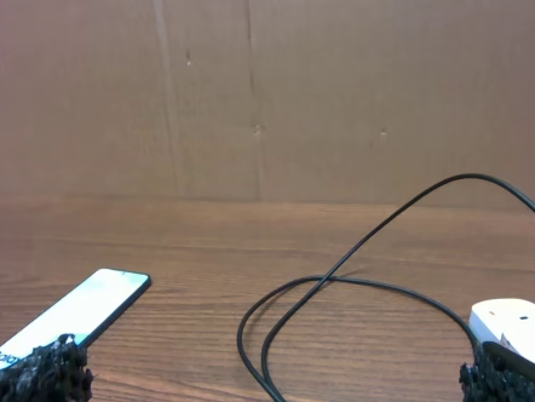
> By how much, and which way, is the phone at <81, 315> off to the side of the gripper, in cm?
20.5cm left
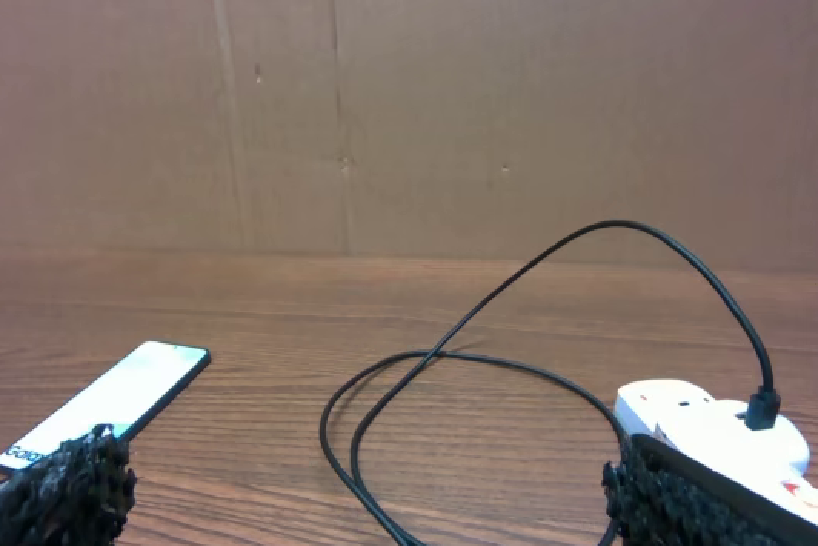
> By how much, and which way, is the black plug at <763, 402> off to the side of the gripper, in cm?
20.4cm right
